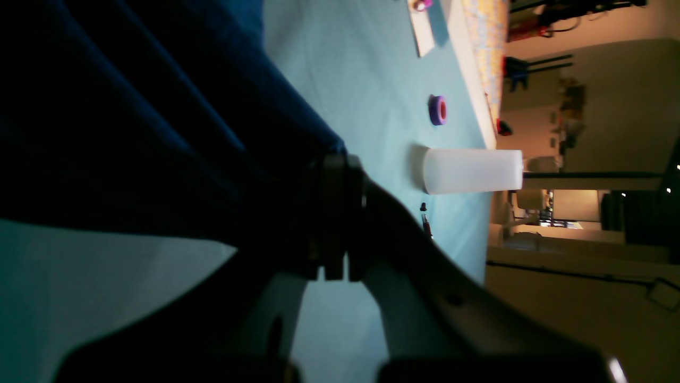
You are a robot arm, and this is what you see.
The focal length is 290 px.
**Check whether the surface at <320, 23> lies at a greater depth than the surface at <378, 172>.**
No.

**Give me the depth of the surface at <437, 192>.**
About 48.8 cm.

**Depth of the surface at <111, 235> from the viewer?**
About 13.3 cm.

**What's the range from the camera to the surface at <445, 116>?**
About 52.4 cm.

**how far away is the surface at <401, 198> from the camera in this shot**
About 41.2 cm.

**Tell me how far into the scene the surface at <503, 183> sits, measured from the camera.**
About 42.8 cm.

